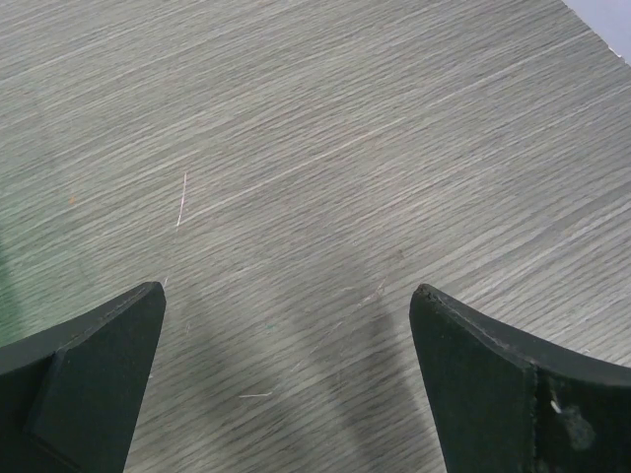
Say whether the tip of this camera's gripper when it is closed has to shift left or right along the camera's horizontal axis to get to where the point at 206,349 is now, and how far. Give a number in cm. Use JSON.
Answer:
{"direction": "left", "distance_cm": 3.4}

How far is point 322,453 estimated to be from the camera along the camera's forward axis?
6.30 inches

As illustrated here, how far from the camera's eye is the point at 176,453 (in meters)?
0.159

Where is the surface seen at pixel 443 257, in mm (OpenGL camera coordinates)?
(56, -9, -191)

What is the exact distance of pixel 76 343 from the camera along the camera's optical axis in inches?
3.49

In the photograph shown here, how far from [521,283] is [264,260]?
11.1 centimetres

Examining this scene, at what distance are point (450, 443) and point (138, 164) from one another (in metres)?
0.180

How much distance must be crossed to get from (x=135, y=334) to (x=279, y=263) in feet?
0.255

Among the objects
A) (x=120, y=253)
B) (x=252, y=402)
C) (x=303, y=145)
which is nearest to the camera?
(x=252, y=402)

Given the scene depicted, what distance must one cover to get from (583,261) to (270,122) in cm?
15.8

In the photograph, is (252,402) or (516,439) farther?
(252,402)

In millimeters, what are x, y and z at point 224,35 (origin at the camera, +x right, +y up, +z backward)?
(-52, 114, -240)

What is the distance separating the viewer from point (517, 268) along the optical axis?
18.9 centimetres

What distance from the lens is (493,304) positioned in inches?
7.22

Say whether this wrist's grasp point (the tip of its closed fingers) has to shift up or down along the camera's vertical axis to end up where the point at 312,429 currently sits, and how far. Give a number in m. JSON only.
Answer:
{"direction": "down", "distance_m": 0.054}

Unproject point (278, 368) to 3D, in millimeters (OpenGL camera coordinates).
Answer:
(-15, -53, -172)

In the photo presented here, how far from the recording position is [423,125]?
0.714ft

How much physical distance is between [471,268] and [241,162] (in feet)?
0.386

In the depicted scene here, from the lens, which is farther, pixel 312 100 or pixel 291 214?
pixel 312 100

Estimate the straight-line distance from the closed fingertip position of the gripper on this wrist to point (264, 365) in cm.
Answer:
4.1

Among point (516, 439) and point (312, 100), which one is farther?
point (312, 100)

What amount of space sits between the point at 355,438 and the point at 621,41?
0.812 feet

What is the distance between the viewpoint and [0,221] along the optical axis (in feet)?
0.637

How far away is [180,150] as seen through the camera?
21.1cm

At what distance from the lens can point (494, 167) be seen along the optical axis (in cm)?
20.9

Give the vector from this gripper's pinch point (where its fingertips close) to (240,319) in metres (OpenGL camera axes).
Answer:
(-0.021, -0.015, -0.030)

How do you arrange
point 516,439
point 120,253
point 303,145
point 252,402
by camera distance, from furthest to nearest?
point 303,145 → point 120,253 → point 252,402 → point 516,439
